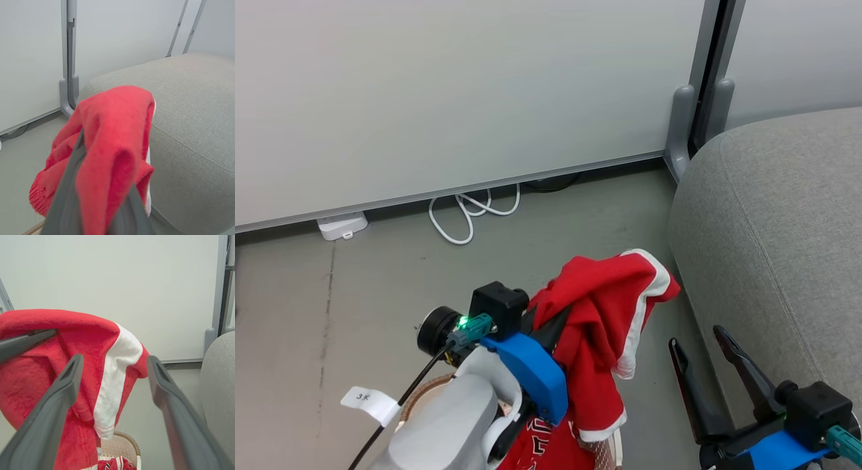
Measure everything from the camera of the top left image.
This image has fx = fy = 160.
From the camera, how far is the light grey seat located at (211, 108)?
It's 45.4 cm away.
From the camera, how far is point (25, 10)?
It's 48.9 cm away.
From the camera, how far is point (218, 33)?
It's 128.0 cm away.
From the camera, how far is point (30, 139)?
It's 72.7 cm away.
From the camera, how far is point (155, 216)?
It's 52.5 cm away.
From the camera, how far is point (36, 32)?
It's 55.3 cm away.
